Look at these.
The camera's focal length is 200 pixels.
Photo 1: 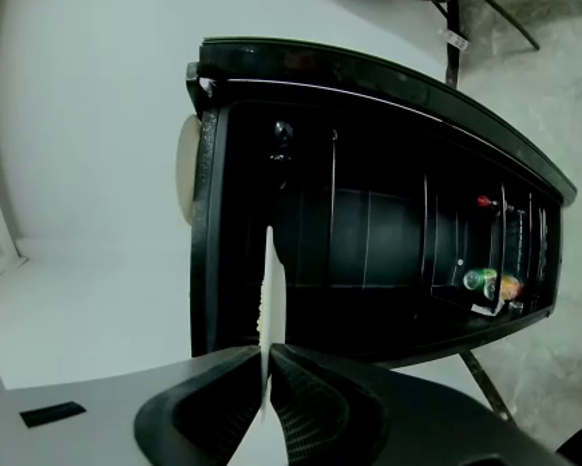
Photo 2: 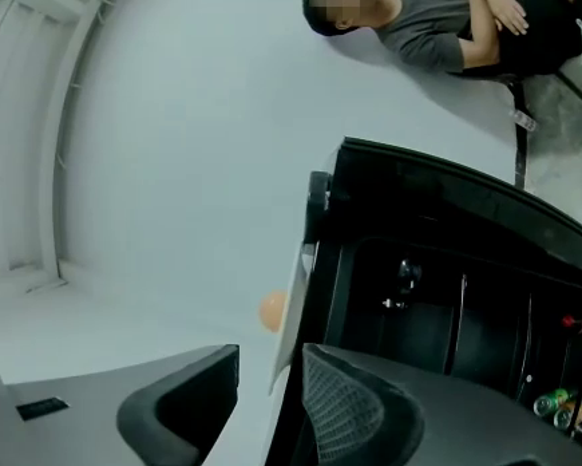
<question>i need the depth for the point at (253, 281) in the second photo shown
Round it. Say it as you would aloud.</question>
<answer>eighty-six centimetres</answer>
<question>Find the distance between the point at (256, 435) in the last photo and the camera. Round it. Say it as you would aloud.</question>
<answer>forty-seven centimetres</answer>
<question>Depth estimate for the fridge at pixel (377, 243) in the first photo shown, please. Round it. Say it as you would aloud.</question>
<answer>fifty-seven centimetres</answer>
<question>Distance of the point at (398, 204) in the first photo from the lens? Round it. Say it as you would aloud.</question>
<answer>fifty-eight centimetres</answer>
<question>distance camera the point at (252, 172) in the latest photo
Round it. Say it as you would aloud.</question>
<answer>seventy-nine centimetres</answer>
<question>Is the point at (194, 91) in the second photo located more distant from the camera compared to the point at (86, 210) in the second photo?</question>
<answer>no</answer>
